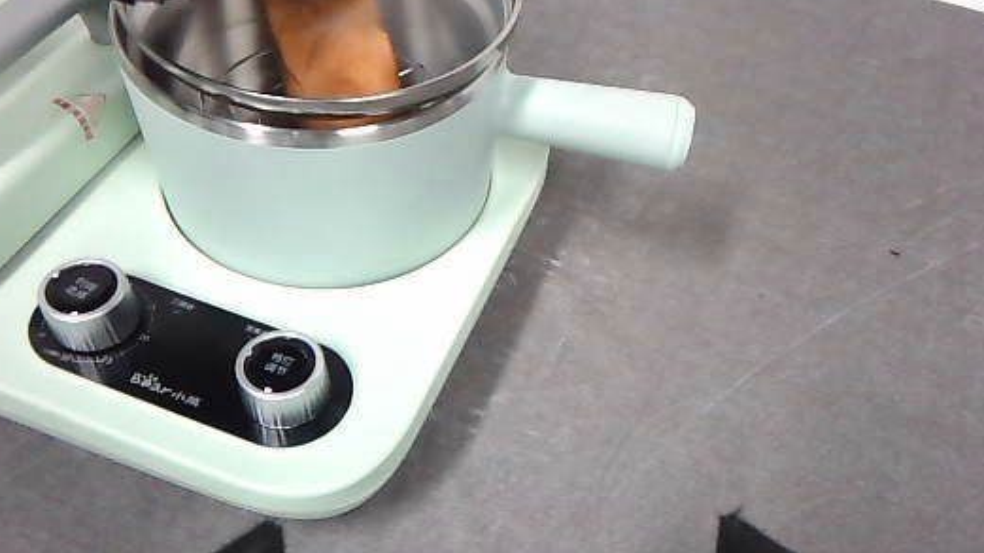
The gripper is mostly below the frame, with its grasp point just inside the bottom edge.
Along its own axes, the gripper should go toward the potato by 0.067 m to the left and 0.063 m up.
Measured along the approach axis, the fingertips are short of the potato by 0.253 m.
